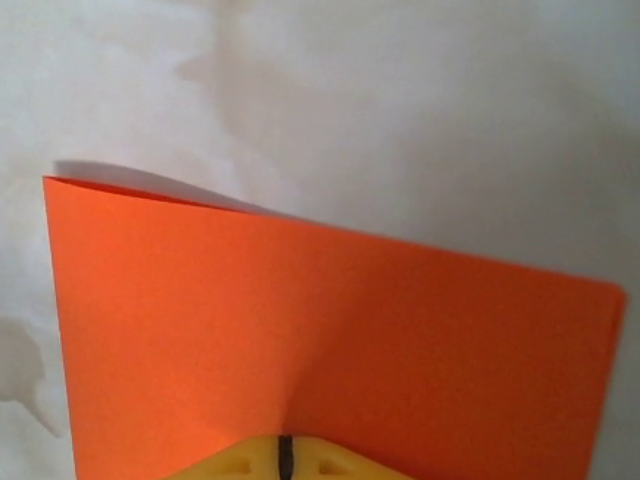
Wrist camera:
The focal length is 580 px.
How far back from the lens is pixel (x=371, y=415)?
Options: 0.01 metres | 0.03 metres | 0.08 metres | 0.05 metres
0.08 metres
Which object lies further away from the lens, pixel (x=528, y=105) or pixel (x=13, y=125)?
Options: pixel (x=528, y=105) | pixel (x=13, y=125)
pixel (x=13, y=125)
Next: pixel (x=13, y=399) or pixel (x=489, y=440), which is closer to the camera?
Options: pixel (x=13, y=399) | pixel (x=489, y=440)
pixel (x=489, y=440)
